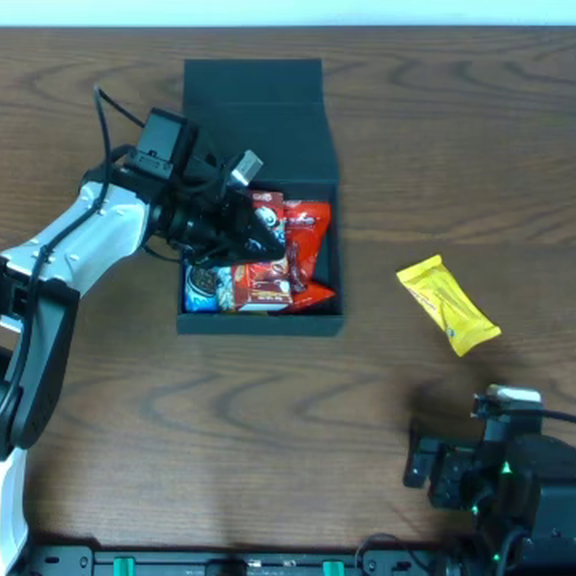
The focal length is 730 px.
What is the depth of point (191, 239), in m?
0.79
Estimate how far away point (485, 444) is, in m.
0.71
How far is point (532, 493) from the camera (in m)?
0.58
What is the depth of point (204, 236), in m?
0.79
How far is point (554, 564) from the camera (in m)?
0.59
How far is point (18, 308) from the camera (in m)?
0.54
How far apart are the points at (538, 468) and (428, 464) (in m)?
0.16
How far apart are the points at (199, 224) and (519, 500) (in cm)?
40.1
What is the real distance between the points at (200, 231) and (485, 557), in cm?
42.4
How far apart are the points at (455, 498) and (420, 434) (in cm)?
7.1
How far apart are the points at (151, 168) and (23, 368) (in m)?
0.30
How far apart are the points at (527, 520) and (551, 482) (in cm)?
4.5
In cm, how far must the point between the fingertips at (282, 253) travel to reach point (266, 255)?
3.0
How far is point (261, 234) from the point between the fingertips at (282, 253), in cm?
3.8
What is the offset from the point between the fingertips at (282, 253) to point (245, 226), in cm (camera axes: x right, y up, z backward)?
-4.6, 2.8, 4.2
